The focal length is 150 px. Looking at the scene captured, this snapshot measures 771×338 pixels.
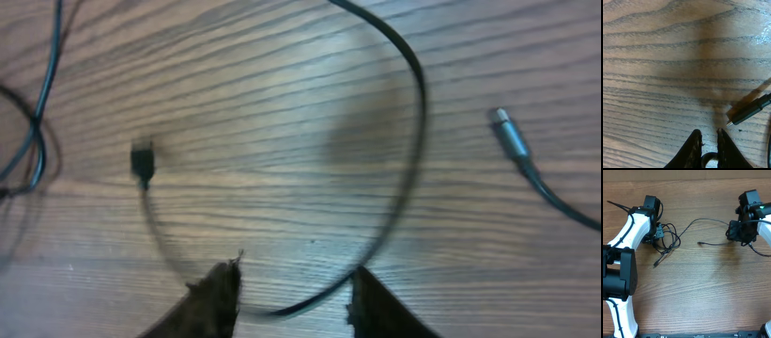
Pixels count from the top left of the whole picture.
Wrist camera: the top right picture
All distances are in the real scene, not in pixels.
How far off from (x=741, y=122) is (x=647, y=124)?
76mm

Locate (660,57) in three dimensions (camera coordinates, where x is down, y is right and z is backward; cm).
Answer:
(-1.9, -1.8, -11.2)

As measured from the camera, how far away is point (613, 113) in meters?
0.134

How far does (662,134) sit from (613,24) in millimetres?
90

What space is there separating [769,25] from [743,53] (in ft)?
0.076

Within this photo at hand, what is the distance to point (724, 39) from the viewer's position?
0.098 meters

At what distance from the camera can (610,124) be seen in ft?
0.452

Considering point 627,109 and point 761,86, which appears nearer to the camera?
point 761,86

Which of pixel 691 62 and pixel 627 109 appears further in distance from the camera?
pixel 627 109

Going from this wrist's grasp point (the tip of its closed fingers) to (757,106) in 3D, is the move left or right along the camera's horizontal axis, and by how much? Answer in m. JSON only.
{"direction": "right", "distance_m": 0.035}

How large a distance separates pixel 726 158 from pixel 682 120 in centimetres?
6.5

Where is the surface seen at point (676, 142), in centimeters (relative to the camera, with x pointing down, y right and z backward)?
(4.8, -0.8, -12.8)

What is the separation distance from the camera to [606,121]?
13.8 cm

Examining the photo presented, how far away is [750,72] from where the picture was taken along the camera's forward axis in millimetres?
100

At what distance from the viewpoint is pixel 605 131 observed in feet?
0.462

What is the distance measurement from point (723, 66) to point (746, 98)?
0.095 ft

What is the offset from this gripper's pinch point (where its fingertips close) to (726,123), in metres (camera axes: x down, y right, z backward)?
(-0.003, 0.016, -0.020)

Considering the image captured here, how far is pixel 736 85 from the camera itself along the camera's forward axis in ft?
0.343

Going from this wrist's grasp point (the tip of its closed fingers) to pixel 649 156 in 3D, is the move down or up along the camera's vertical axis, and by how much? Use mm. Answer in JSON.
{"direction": "down", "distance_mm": 29}

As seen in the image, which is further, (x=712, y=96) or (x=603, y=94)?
(x=603, y=94)

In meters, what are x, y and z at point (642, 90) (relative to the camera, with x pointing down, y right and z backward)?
(0.005, -0.033, -0.123)

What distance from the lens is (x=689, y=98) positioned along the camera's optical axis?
0.378 ft

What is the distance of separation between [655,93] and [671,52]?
0.034 metres

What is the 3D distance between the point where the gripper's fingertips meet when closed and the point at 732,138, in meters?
0.032

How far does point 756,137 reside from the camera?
111 mm
